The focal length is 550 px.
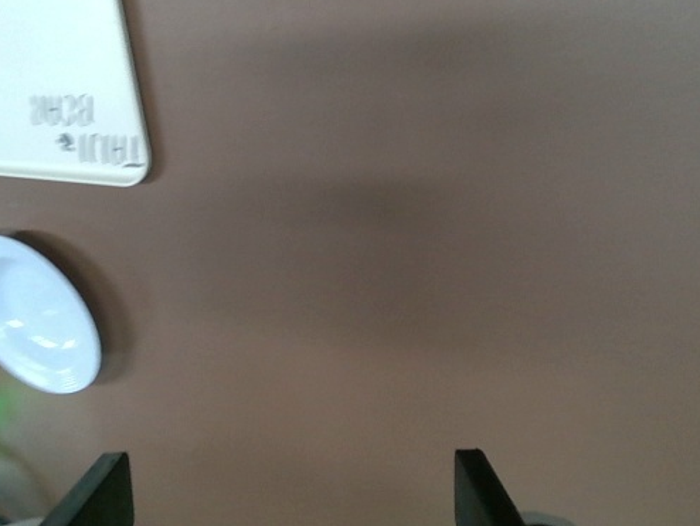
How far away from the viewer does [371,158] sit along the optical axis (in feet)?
1.448

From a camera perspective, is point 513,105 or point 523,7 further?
point 513,105

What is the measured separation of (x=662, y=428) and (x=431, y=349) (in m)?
0.197

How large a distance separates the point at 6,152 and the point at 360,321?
0.426 m

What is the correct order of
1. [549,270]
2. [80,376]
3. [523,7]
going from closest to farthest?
[523,7], [549,270], [80,376]

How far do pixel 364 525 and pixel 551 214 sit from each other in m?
0.433

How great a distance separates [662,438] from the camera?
460 mm

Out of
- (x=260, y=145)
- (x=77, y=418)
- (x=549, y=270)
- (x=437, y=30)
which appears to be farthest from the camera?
(x=77, y=418)

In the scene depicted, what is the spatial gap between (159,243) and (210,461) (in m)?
0.305

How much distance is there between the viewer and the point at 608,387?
0.457 m

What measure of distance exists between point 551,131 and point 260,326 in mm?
333

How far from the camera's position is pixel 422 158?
0.427 m

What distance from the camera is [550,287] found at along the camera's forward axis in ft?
1.433

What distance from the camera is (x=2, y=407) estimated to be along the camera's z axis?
0.832 meters

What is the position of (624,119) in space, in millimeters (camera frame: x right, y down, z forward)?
(182, -95, 368)

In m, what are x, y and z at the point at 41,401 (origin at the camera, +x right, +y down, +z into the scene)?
(-0.450, 0.203, 0.780)

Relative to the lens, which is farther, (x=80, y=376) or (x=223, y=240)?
(x=80, y=376)

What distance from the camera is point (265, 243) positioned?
515mm

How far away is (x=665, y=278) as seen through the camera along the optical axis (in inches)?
15.90

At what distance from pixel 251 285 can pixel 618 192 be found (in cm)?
33.4

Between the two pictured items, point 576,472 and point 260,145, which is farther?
point 576,472

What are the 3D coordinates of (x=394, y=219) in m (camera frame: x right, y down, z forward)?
(0.037, -0.037, 0.458)

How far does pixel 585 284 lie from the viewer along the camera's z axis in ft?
1.397
